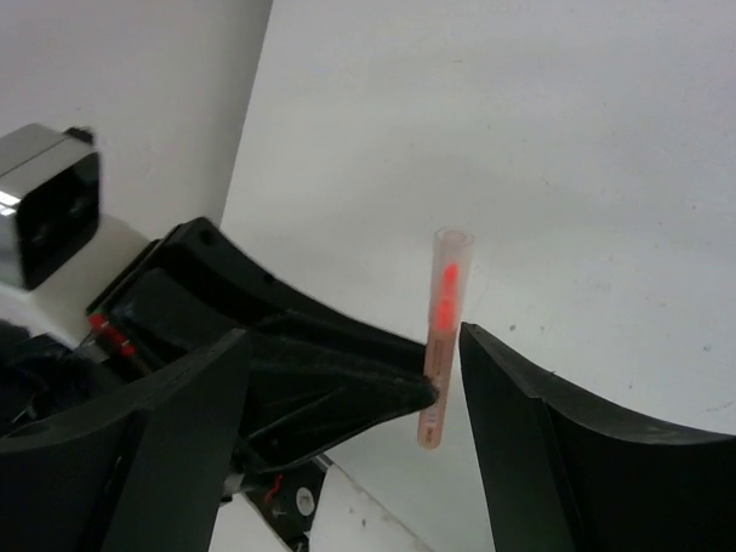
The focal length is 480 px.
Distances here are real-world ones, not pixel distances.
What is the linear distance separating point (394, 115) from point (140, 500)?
18.47 inches

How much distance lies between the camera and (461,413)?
39.9cm

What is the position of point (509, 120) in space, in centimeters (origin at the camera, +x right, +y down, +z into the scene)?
(11.8, -12.9, 39.7)

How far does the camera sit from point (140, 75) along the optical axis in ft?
2.208

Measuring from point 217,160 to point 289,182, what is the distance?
8.47 inches

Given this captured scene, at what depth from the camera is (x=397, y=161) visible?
19.16 inches

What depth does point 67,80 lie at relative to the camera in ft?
2.029

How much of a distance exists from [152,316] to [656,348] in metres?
0.294

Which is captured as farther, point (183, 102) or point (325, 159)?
point (183, 102)

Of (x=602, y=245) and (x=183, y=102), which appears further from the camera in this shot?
(x=183, y=102)

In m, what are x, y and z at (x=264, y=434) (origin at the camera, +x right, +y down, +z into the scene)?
(-0.044, 0.067, 0.203)

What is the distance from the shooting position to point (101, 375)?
175 mm

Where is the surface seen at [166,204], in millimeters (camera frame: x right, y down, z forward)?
(-311, -111, 738)

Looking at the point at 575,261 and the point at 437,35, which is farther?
the point at 437,35

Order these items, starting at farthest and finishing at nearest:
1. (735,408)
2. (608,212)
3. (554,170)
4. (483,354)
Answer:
(554,170) → (608,212) → (735,408) → (483,354)

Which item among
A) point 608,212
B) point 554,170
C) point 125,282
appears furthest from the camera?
point 554,170

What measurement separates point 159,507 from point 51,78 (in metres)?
0.702

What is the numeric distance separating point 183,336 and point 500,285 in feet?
0.907

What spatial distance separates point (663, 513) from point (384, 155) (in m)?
0.475

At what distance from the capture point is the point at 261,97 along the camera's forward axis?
705mm

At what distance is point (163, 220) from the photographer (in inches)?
29.11

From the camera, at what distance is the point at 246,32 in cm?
76.0

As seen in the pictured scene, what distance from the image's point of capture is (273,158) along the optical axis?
661 millimetres
